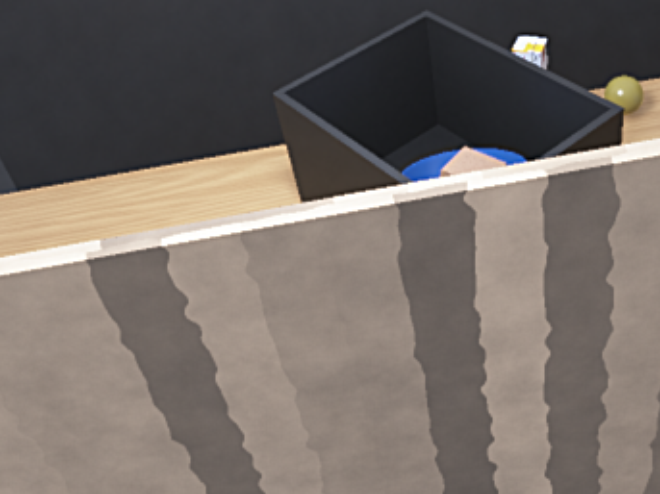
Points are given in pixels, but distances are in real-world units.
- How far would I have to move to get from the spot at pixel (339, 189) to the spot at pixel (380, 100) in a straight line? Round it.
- 0.2 m
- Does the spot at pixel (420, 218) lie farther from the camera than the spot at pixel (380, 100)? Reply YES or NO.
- NO
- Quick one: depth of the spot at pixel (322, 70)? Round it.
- 1.3 m
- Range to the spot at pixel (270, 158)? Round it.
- 1.5 m
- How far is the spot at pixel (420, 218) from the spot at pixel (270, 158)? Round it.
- 0.9 m
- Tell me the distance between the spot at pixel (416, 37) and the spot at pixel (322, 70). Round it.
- 0.2 m
